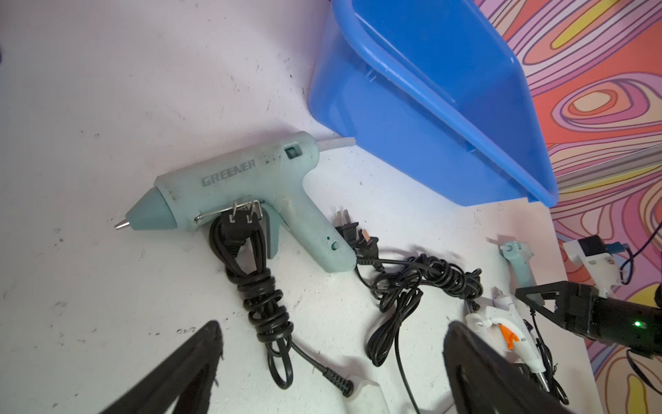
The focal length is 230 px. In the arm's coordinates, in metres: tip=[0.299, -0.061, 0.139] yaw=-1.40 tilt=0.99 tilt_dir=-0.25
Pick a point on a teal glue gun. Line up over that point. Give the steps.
Teal glue gun: pixel (256, 176)
Spot straight below the gripper: (257, 321)
Gap right in the picture ≈ -0.021 m
Gap up in the picture ≈ 0.103 m
Picture right, in the arm's axes = (cos(yaw), sin(yaw)) = (cos(-1.40), sin(-1.40)) = (0.170, -0.985)
Picture up, in the arm's axes = (-sin(yaw), cos(yaw)) = (0.985, 0.170)
Move = gap right × picture right + gap up × picture up = -0.021 × (0.170, -0.985) + 0.103 × (0.985, 0.170) = (0.098, 0.038) m
Target = tip + move = (0.299, -0.061) + (0.098, 0.038) = (0.397, -0.023) m
Length of the move = √(0.098² + 0.038²) = 0.105 m
Already lined up (within 0.02 m)? 0.105 ≥ 0.02, so no
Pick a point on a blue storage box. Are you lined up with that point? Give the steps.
Blue storage box: pixel (419, 87)
Spot straight below the gripper: (257, 321)
Gap right in the picture ≈ 0.087 m
Gap up in the picture ≈ 0.174 m
Picture right, in the arm's axes = (cos(yaw), sin(yaw)) = (cos(-1.40), sin(-1.40)) = (0.170, -0.985)
Picture up, in the arm's axes = (-sin(yaw), cos(yaw)) = (0.985, 0.170)
Move = gap right × picture right + gap up × picture up = 0.087 × (0.170, -0.985) + 0.174 × (0.985, 0.170) = (0.186, -0.056) m
Target = tip + move = (0.299, -0.061) + (0.186, -0.056) = (0.485, -0.117) m
Length of the move = √(0.186² + (-0.056)²) = 0.194 m
Lined up (within 0.02 m)? 0.194 ≥ 0.02, so no
